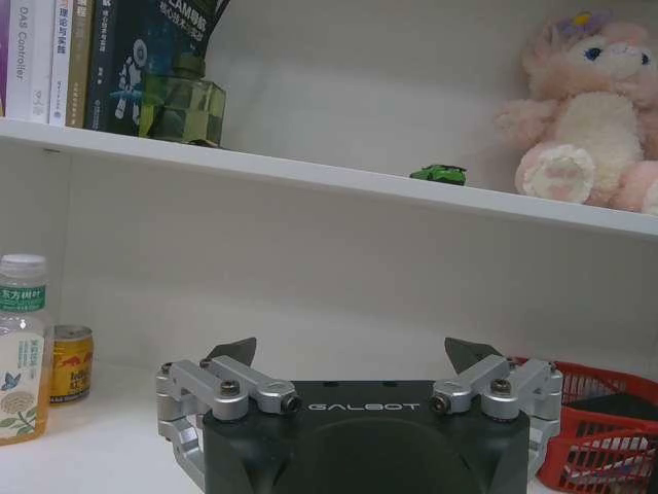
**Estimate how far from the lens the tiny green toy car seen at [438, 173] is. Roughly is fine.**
37 centimetres

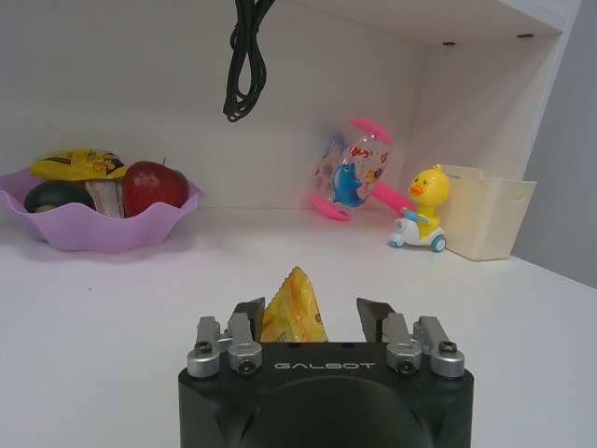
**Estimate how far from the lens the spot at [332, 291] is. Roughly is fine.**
33 centimetres

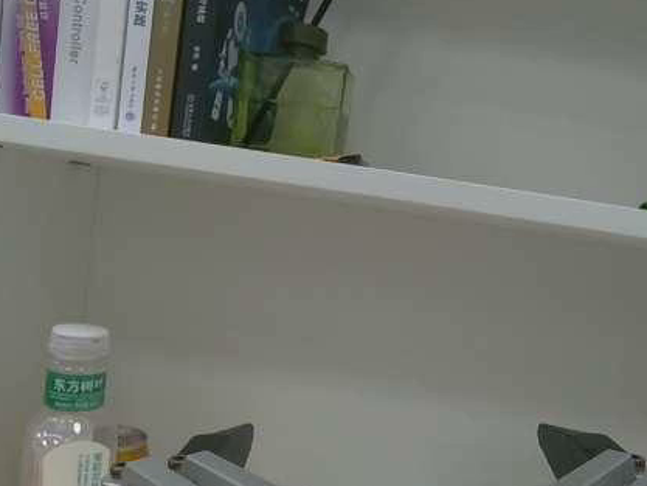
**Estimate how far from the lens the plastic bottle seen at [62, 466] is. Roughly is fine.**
37 centimetres

